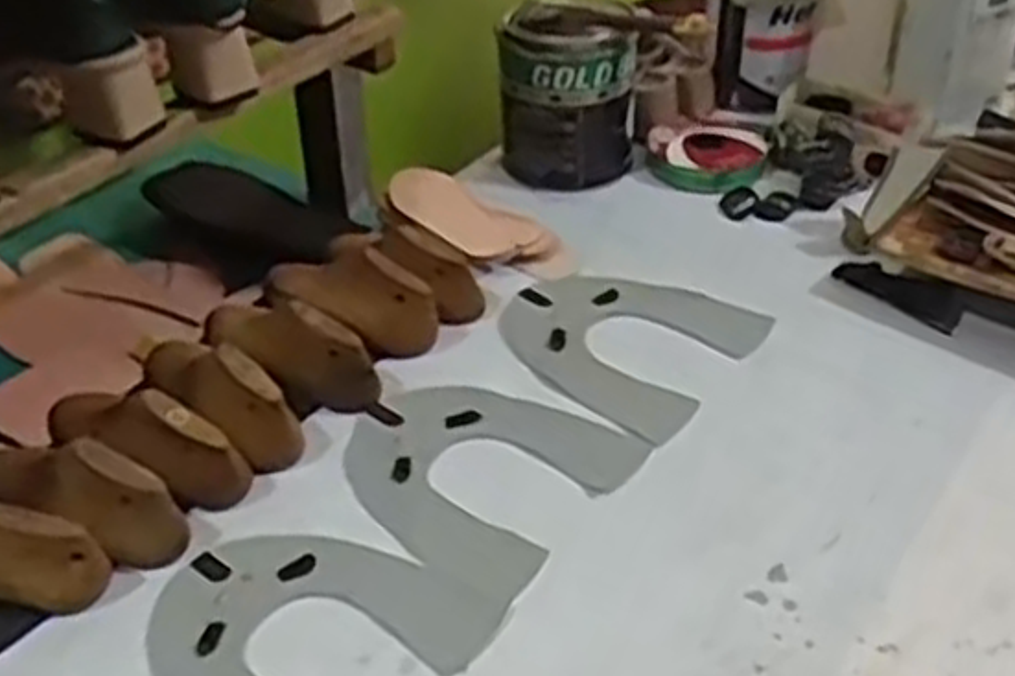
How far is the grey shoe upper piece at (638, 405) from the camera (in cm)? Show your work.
Edges: (510, 299), (697, 405)
True span: about 14.7 cm
Span in the image = sqrt((697 - 510)^2 + (405 - 299)^2) = 215 px
Focal length: about 1240 px
Distance = focal length * true span / span in the image = 1240 * 14.7 / 215 = 84.8 cm
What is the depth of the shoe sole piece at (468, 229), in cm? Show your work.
Edges: (389, 180), (566, 274)
True span: about 14.9 cm
Span in the image = sqrt((566 - 389)^2 + (274 - 180)^2) = 200 px
Distance = focal length * true span / span in the image = 1240 * 14.9 / 200 = 92.4 cm
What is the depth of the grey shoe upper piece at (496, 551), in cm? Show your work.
Edges: (564, 411), (419, 562)
True span: about 12.5 cm
Span in the image = sqrt((564 - 419)^2 + (562 - 411)^2) = 209 px
Distance = focal length * true span / span in the image = 1240 * 12.5 / 209 = 74.2 cm
